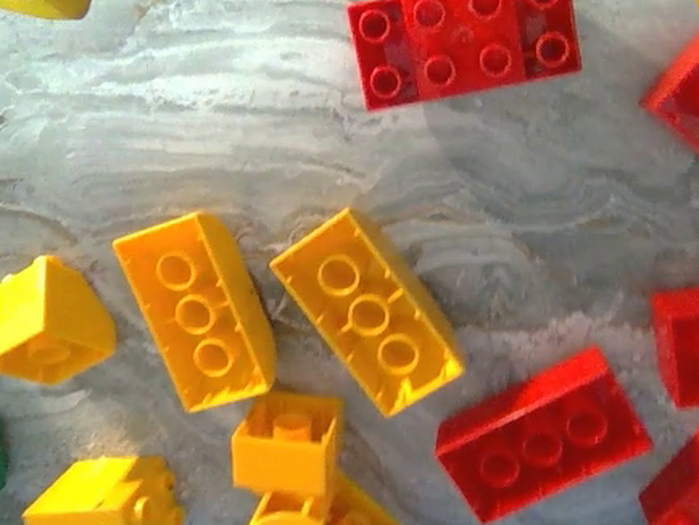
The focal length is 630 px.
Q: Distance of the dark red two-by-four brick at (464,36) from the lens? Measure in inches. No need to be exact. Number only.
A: 7
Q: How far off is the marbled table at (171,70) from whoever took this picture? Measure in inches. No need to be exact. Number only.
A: 8
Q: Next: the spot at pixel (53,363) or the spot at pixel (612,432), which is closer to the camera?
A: spot at pixel (612,432)
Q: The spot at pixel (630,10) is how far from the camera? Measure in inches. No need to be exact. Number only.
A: 7
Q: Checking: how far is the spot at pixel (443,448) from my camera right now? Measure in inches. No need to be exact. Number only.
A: 8
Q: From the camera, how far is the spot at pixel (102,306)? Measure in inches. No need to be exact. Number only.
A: 10
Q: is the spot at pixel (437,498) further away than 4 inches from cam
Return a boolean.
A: True
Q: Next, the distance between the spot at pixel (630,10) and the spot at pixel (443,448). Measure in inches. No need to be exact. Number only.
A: 6
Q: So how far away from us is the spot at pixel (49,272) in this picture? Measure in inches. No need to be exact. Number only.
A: 9
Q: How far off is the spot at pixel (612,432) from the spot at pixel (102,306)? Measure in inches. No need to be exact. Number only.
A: 7
